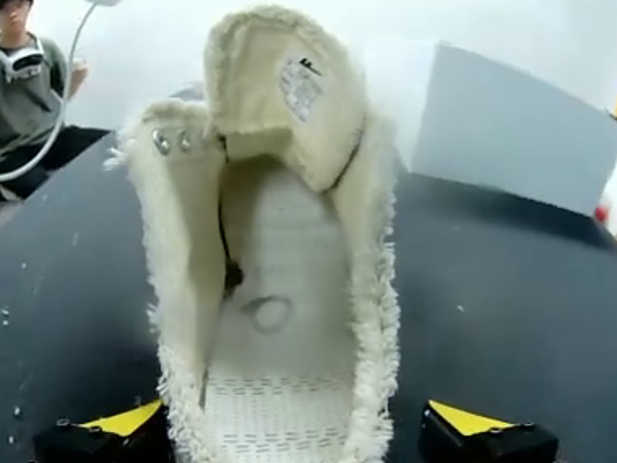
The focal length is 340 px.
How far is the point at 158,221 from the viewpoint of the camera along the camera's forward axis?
10.4 centimetres

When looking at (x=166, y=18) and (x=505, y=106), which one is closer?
(x=505, y=106)

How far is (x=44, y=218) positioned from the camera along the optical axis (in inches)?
8.89

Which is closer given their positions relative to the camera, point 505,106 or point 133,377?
point 133,377

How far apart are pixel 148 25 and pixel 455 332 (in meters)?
1.655

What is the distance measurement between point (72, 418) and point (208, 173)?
0.426 ft

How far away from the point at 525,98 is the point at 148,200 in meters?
0.355

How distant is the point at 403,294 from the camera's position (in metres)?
0.190

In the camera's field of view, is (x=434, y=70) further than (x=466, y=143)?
No

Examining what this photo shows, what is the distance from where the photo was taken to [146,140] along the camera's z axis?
113mm

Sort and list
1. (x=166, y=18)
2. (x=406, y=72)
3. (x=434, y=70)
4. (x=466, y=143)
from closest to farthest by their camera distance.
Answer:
1. (x=434, y=70)
2. (x=466, y=143)
3. (x=406, y=72)
4. (x=166, y=18)

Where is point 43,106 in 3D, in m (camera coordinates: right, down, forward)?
(-1.035, -0.558, 1.005)

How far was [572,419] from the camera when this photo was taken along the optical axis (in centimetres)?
12.1

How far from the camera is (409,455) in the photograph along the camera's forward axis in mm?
110

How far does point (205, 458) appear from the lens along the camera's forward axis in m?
0.073

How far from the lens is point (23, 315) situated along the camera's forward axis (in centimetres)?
14.3

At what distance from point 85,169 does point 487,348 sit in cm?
38.7

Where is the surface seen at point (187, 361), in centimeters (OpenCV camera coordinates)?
(-3.7, 3.8, 9.3)

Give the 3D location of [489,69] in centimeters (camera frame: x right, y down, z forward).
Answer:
(17.3, -16.5, 27.4)

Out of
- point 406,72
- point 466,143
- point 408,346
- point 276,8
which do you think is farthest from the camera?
point 406,72

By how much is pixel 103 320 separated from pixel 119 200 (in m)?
0.132

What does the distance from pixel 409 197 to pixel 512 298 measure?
130 mm

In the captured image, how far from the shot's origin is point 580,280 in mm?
228
